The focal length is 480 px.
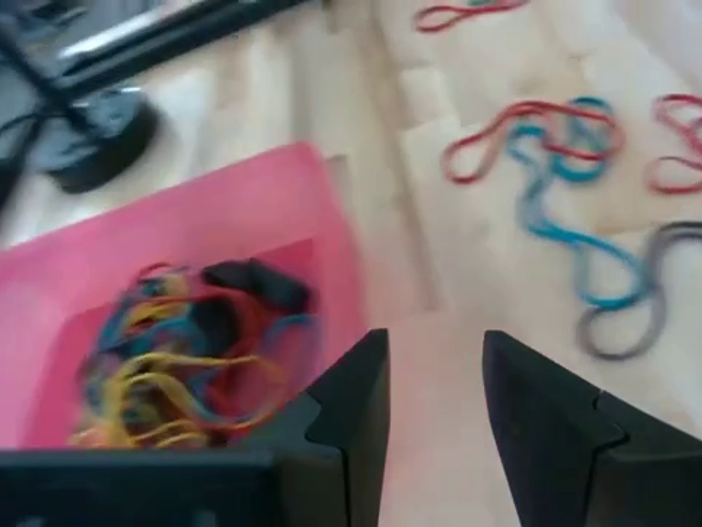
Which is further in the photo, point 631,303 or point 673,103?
point 673,103

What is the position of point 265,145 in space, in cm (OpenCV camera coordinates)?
(-7.0, -9.8, 40.2)

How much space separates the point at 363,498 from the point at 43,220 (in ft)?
1.625

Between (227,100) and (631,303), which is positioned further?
(227,100)

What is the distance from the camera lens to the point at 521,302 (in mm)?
236

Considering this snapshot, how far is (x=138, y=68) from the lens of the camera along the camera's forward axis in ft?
1.905

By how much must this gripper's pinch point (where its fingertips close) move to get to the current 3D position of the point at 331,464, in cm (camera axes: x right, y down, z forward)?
(-2.2, 0.1, -5.7)

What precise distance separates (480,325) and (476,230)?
0.062 meters

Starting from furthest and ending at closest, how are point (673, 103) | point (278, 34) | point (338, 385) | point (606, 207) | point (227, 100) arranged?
point (278, 34)
point (227, 100)
point (673, 103)
point (606, 207)
point (338, 385)

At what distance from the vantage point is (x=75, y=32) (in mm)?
3287

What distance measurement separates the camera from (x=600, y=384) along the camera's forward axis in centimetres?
19.9

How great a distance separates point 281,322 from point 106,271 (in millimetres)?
142

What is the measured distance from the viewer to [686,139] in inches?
9.81

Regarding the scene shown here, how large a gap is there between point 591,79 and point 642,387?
21.2 centimetres

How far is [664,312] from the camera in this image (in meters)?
0.204

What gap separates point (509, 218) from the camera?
0.267 metres

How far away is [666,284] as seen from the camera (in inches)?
8.29

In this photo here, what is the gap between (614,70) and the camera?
0.300m

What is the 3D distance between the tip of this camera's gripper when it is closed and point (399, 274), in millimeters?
169

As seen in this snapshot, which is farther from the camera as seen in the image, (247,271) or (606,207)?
(247,271)

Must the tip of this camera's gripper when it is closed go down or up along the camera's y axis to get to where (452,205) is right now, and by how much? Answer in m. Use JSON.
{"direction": "up", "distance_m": 0.056}

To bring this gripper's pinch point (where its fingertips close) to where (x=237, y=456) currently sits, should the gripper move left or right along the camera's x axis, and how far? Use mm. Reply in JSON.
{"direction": "left", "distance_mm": 29}

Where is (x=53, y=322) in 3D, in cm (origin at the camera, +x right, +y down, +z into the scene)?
(-21.4, 4.3, 36.0)

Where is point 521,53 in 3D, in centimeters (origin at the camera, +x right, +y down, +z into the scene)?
(12.9, -15.8, 34.6)

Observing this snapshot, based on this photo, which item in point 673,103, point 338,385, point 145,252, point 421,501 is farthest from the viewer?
point 145,252

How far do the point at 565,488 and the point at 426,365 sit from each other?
17.5 centimetres

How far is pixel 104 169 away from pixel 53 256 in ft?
0.517
